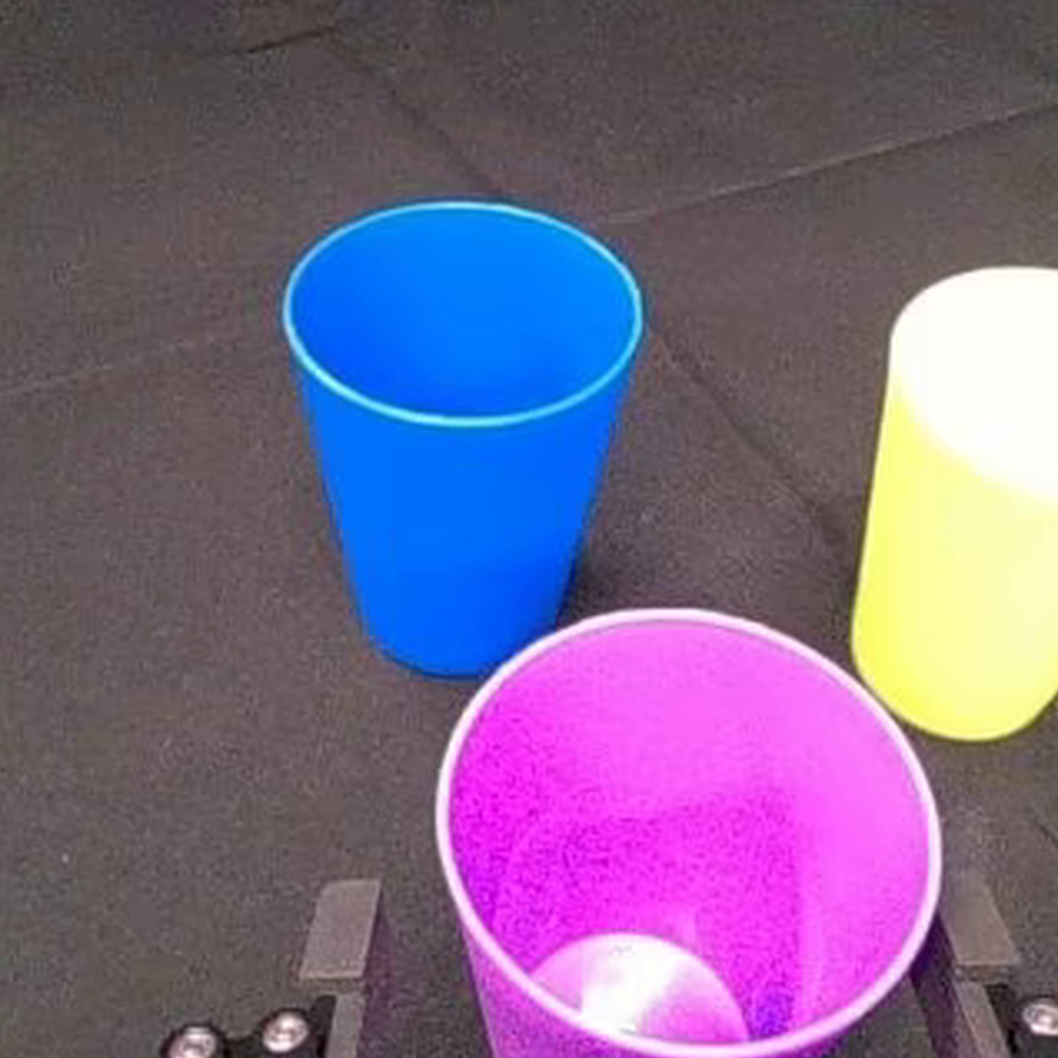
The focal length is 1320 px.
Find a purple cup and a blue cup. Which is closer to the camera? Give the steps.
Purple cup: pixel (683, 816), depth ≈ 21.3 cm
Blue cup: pixel (464, 334), depth ≈ 27.1 cm
Depths: 21.3 < 27.1
Answer: purple cup
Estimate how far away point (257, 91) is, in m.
0.437
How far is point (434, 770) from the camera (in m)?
0.262
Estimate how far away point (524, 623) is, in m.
0.268
